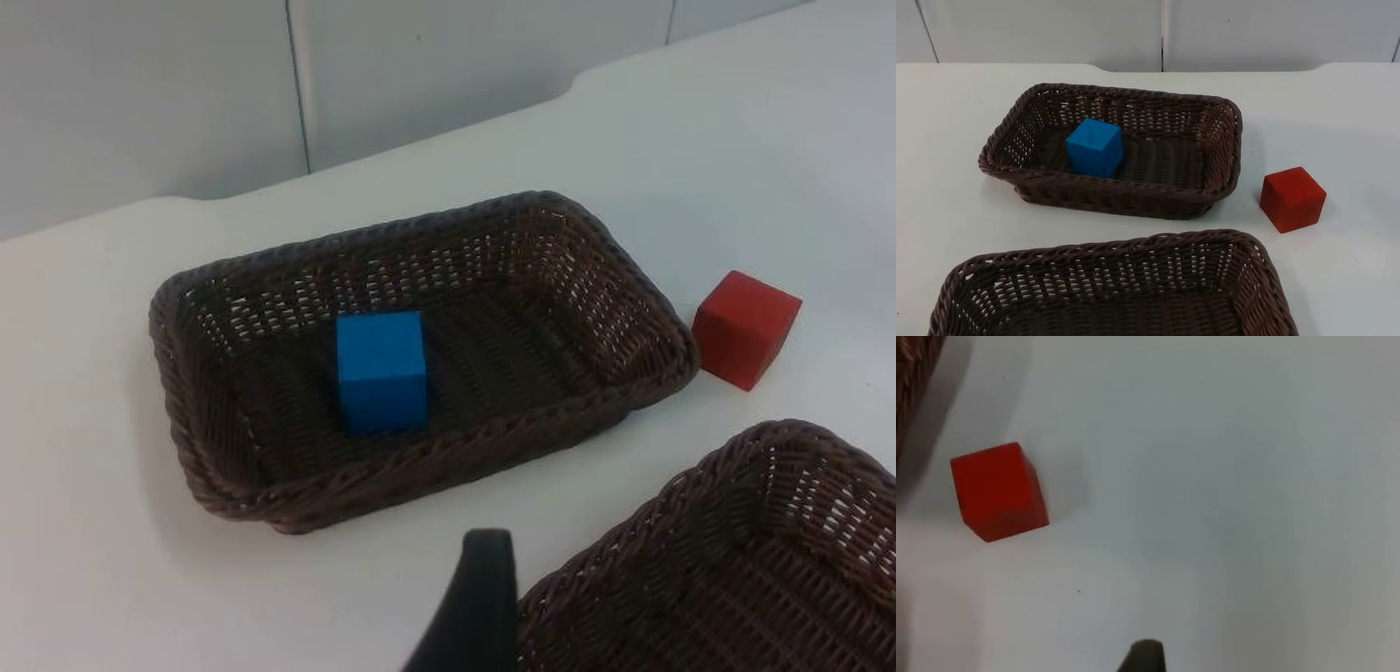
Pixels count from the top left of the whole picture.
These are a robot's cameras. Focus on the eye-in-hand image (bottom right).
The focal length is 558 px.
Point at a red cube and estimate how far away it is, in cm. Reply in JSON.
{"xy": [997, 490], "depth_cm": 38.7}
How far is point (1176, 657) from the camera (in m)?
0.392
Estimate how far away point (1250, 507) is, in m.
0.433
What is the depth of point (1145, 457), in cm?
44.9
